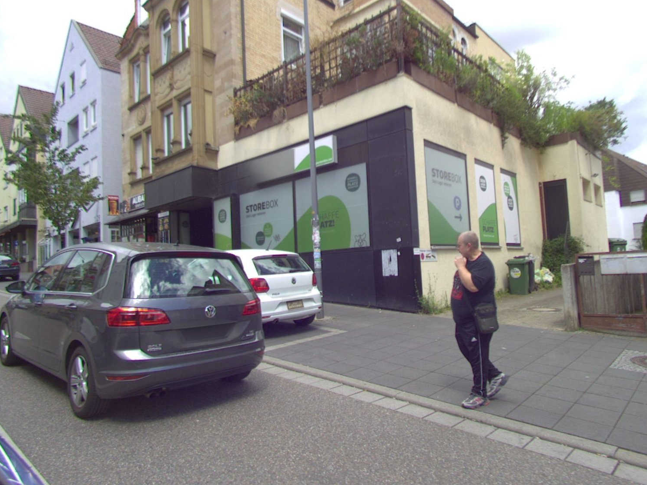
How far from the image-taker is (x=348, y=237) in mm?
11033

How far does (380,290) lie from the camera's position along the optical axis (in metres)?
10.2

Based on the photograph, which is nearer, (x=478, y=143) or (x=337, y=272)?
(x=337, y=272)

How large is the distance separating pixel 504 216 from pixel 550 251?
13.0 ft

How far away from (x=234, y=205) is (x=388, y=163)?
20.0ft

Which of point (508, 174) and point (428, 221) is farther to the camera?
point (508, 174)

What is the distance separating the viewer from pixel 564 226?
16.4 meters

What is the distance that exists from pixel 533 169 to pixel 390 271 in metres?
9.72

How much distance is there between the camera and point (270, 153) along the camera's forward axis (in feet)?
43.4

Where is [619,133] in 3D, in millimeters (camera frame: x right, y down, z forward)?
(12676, -4523, 17872)

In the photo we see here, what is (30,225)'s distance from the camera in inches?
1257

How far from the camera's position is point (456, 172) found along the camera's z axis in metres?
11.6

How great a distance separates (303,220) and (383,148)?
322 centimetres

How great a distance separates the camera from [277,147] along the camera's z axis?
13.2 m

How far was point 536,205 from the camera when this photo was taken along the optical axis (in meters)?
16.2

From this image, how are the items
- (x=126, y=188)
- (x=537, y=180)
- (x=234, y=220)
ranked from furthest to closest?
(x=126, y=188)
(x=537, y=180)
(x=234, y=220)

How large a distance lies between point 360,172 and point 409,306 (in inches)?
136

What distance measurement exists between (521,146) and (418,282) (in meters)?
9.11

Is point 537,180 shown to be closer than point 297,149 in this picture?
No

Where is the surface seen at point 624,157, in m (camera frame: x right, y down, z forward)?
(28.15, -7.72, 39.00)

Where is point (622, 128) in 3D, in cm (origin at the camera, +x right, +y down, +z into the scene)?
(1303, -481, 1812)

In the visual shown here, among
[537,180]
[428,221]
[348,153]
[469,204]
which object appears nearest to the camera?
[428,221]

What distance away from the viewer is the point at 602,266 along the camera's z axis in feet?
23.7
